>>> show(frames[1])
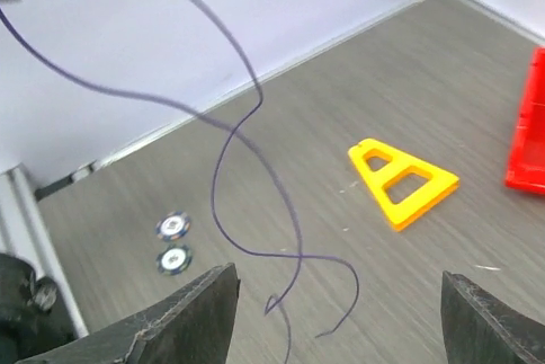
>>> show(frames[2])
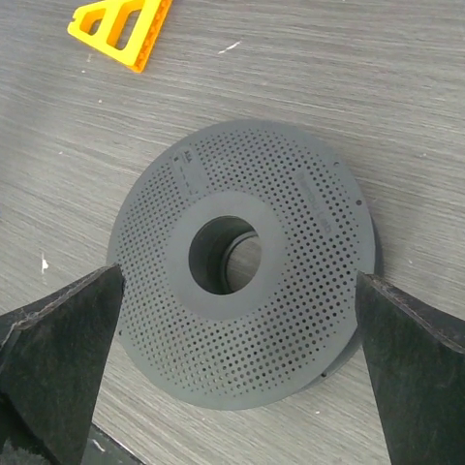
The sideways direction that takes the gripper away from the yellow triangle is right.
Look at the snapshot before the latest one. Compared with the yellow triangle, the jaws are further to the left in the image.
